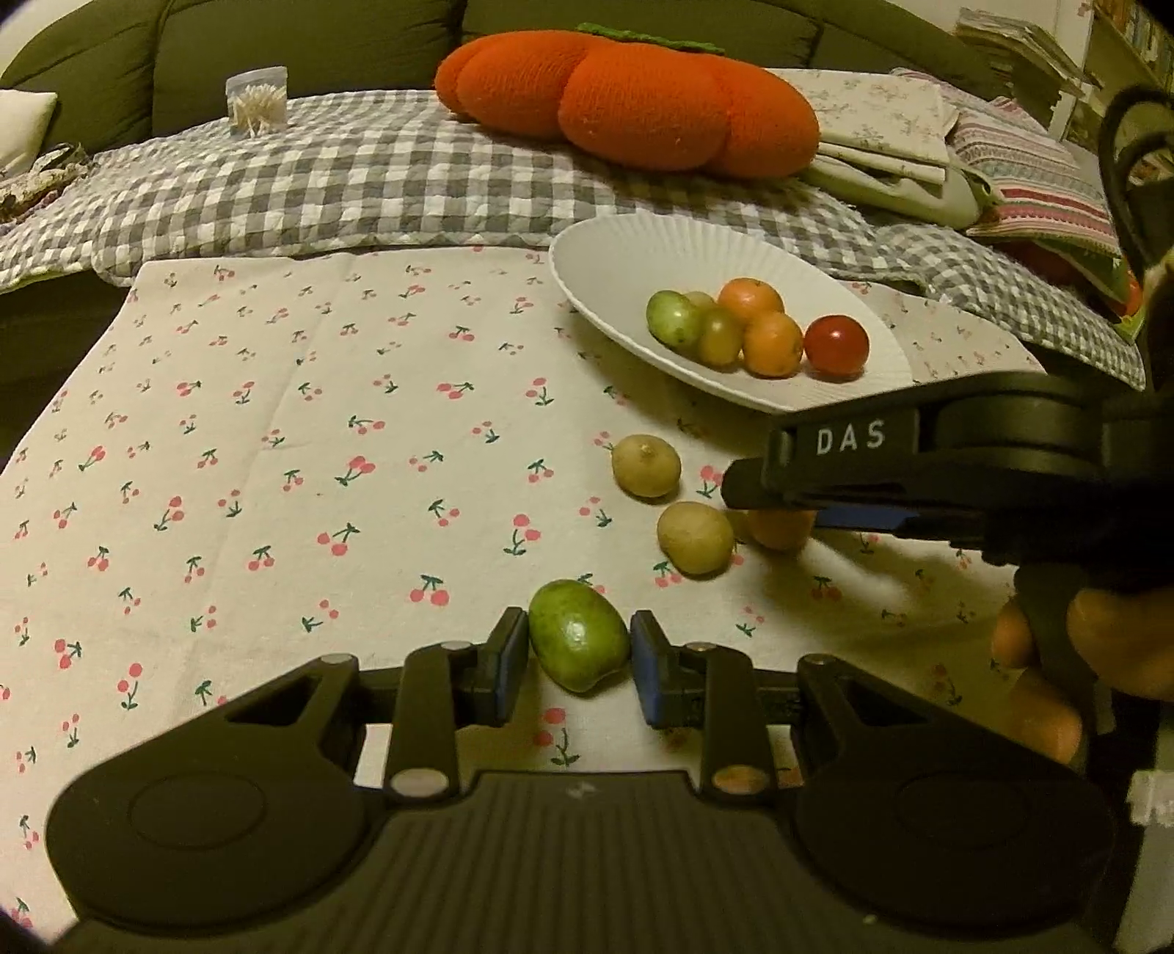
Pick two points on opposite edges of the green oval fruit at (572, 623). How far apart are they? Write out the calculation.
Actual span ~ 3.2 cm
Endpoints: (552, 581), (601, 682)
Apparent span = sqrt((601 - 552)**2 + (682 - 581)**2) = 112 px
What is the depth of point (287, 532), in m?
0.18
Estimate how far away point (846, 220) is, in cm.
42.1
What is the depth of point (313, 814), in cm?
5.0
